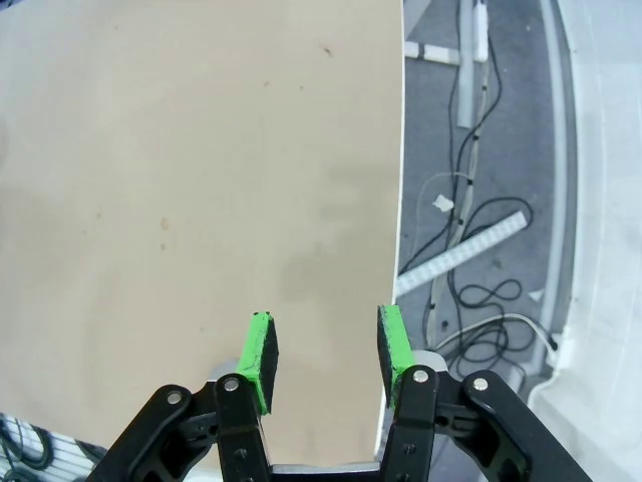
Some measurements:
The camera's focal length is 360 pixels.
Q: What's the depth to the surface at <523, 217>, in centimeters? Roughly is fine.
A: 126 cm
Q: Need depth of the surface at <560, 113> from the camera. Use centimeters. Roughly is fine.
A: 118 cm
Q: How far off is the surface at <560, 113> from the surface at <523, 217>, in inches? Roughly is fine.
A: 19 in
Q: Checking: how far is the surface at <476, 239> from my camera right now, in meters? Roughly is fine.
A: 1.26 m
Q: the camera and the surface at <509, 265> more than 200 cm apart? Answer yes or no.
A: no
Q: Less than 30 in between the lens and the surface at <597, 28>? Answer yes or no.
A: no
